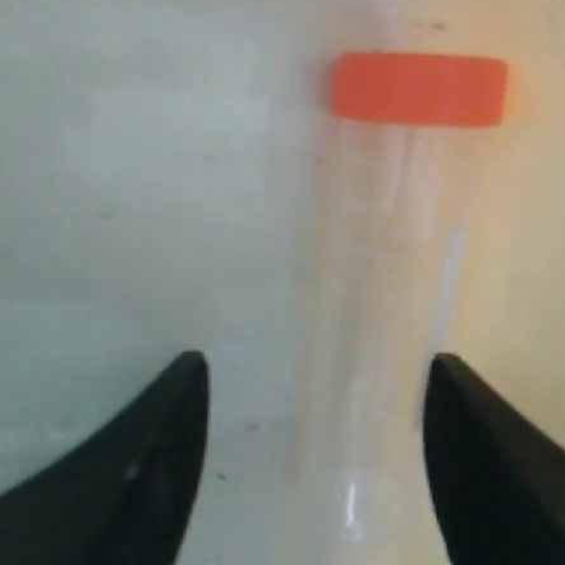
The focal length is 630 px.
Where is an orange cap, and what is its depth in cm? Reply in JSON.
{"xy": [379, 86], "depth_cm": 11.4}
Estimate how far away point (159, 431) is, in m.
0.087
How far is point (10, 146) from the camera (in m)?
0.108
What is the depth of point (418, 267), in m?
0.140
